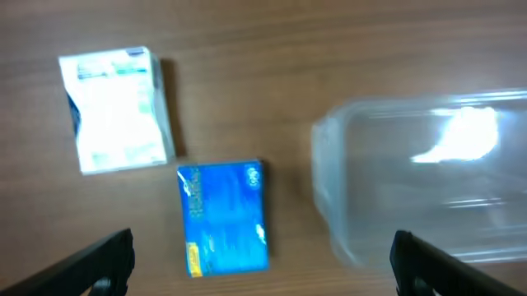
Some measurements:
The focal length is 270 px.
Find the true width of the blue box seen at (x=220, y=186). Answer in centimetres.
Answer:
Something like 7.9 cm.
